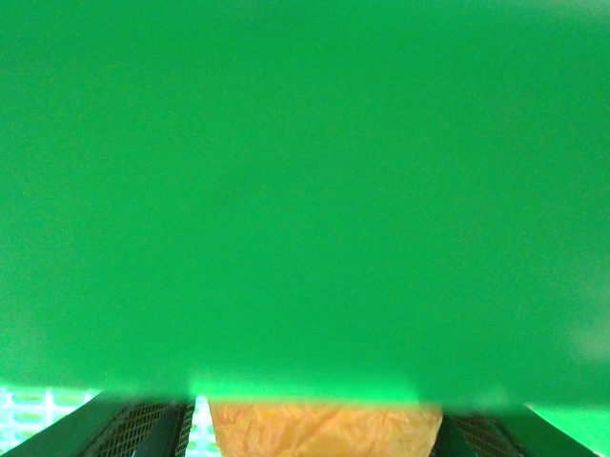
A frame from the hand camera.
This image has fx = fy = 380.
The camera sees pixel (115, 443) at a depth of 9 cm.
